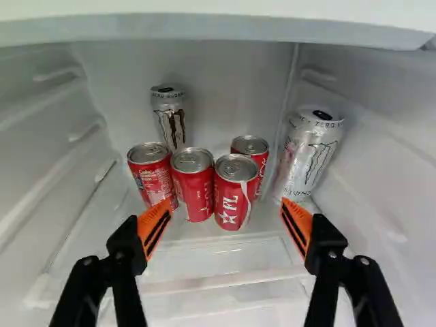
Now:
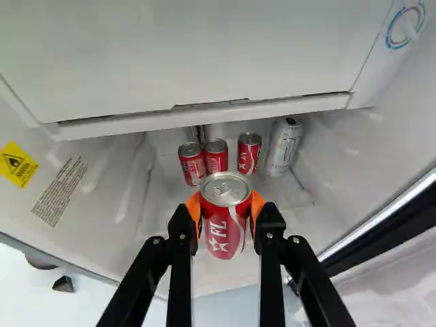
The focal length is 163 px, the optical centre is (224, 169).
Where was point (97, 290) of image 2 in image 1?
out of view
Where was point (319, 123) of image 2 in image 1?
[376, 118]
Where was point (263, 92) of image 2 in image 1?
out of view
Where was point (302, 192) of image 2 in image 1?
hidden
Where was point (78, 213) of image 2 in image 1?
out of view
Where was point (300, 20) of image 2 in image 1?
out of view
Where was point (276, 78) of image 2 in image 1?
out of view
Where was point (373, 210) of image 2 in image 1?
out of view
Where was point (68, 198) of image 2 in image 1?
out of view
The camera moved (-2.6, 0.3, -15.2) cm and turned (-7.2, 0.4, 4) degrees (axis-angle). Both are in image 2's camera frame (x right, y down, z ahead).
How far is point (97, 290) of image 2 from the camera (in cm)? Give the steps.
Match in image 1: out of view, so can't triangulate
Estimated depth ~ 56.8 cm
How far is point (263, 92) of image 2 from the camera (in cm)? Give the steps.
Match in image 1: out of view, so can't triangulate
Estimated depth ~ 17.2 cm
